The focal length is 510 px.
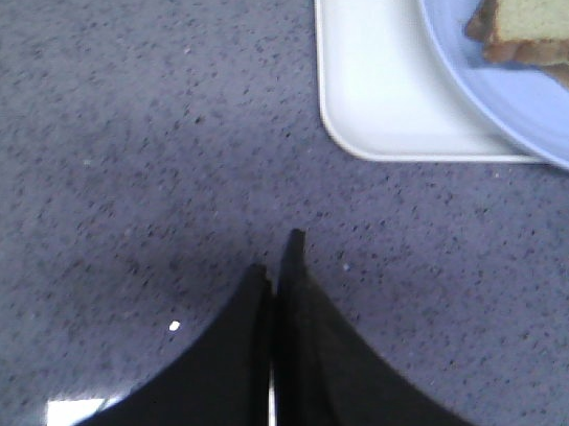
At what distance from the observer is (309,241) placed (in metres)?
0.286

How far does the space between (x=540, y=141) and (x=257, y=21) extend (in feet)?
0.579

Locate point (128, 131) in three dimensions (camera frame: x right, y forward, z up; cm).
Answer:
(-8.8, 28.7, 4.6)

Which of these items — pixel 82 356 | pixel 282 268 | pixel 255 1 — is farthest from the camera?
pixel 255 1

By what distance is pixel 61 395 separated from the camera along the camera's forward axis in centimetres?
26.1

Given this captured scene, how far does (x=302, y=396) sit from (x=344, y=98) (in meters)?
0.242

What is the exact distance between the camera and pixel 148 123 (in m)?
0.289

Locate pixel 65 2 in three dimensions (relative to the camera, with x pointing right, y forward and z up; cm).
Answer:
(-12.8, 29.6, 12.3)

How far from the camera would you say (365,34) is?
0.308m

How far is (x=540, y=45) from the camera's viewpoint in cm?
25.7

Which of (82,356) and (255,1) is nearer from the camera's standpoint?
(82,356)

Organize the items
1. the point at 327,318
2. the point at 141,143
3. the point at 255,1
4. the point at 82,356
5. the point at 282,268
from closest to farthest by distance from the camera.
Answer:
the point at 327,318, the point at 282,268, the point at 82,356, the point at 141,143, the point at 255,1

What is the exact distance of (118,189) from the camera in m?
0.281

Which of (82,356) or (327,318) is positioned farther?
(82,356)

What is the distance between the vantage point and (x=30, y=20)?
0.959 feet

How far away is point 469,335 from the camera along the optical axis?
11.24 inches

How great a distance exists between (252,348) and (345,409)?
0.079 feet

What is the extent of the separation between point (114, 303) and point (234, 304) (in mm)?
189

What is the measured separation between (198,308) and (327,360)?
20.4 centimetres

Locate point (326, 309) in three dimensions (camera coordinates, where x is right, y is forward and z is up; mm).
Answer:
(8, 97, -18)

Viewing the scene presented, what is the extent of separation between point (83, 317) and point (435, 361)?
18.7 centimetres

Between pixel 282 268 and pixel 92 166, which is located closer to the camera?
pixel 282 268

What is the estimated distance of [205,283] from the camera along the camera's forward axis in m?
0.277
